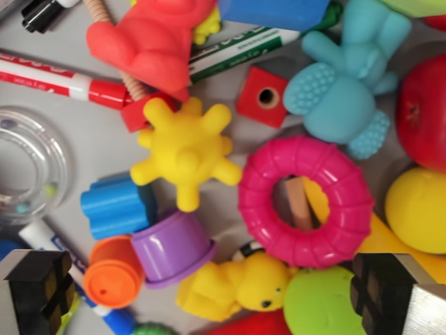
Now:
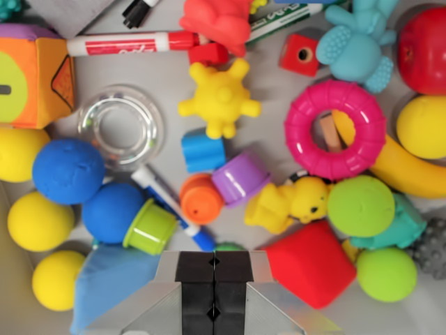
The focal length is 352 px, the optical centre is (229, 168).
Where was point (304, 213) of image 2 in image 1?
[254, 307]
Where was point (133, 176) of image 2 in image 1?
[22, 233]
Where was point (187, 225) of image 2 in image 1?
[94, 304]
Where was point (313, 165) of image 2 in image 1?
[272, 242]
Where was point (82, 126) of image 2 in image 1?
out of view
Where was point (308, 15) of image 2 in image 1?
[279, 42]
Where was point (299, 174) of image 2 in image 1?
[253, 246]
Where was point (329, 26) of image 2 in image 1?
[307, 60]
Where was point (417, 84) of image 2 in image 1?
[421, 154]
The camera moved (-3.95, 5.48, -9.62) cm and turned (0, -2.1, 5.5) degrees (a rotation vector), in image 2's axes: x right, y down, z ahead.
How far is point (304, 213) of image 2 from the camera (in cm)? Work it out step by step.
In image 1: (254, 307)
Lens distortion: small
With the camera's turn undone = (254, 307) rotated by (0, 2.1, -5.5) degrees = (280, 304)
Shift in y = 304 - 213 = 91 px
Pixels from centre = 304 - 168 = 136 px
Depth = (focal length * move down - pixels from centre * move ahead) / shift = (352 * 5.48 - 136 * (-9.62)) / 91 = (1928.96 - (-1308.32)) / 91 = 3237.28 / 91 = 35.6 cm
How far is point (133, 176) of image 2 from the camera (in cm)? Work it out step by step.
In image 1: (22, 233)
Lens distortion: small
With the camera's turn undone = (22, 233) rotated by (0, 2.1, -5.5) degrees = (46, 250)
Shift in x = 46 - 133 = -87 px
Pixels from centre = 46 - 229 = -183 px
Depth = (focal length * move right - pixels from centre * move ahead) / shift = (352 * (-3.95) - (-183) * (-9.62)) / (-87) = (-1390.4 - 1760.46) / (-87) = -3150.86 / (-87) = 36.2 cm
